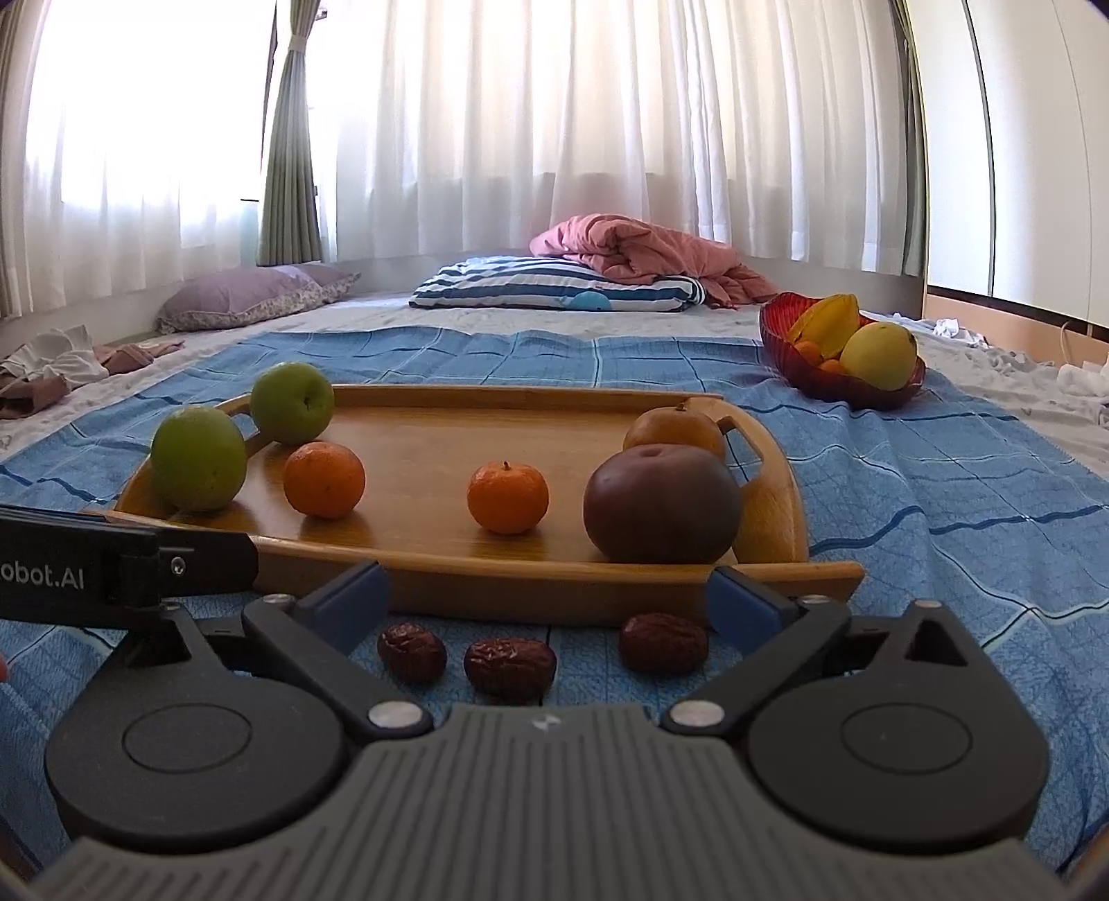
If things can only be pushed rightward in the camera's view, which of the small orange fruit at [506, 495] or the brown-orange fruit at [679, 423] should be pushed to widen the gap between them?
the brown-orange fruit
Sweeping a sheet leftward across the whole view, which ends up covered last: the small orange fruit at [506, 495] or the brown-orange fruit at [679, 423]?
the small orange fruit
